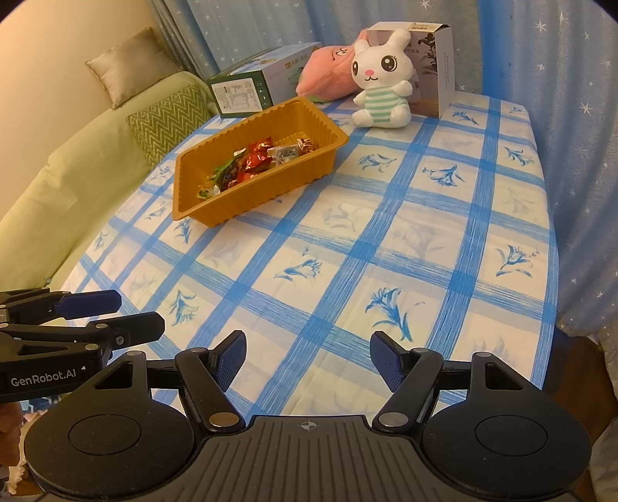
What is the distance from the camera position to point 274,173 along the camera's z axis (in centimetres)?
37.0

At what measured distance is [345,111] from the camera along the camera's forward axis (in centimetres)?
55.8

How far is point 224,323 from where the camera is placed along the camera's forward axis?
33.1 cm

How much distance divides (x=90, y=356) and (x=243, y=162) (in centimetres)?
46.4

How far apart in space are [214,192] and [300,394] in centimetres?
35.1

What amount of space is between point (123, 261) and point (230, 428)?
52.2 cm

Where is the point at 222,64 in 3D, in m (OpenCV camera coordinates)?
(-0.442, -1.045, 1.172)

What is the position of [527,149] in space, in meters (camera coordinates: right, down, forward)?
(0.385, -0.207, 0.367)

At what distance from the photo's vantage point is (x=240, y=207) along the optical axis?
420 mm

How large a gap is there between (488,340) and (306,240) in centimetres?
24.8

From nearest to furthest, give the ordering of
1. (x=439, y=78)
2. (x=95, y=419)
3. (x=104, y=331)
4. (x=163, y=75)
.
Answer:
(x=95, y=419), (x=104, y=331), (x=439, y=78), (x=163, y=75)

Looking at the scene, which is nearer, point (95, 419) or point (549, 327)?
point (95, 419)

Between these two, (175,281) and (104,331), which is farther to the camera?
(175,281)

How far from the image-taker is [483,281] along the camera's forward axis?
27.4 centimetres

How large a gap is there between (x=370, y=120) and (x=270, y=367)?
0.437 meters

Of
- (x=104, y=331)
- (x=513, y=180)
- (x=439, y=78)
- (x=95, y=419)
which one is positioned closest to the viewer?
(x=95, y=419)

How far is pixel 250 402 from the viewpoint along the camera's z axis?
0.266m

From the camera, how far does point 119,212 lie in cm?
56.6

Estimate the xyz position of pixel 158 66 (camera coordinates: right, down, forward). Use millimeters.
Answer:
(-820, -1097, 1141)

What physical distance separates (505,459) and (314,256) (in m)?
0.322

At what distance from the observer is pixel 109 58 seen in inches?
38.54

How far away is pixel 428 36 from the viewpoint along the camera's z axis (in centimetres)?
34.4

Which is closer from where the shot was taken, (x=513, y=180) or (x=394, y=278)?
(x=394, y=278)
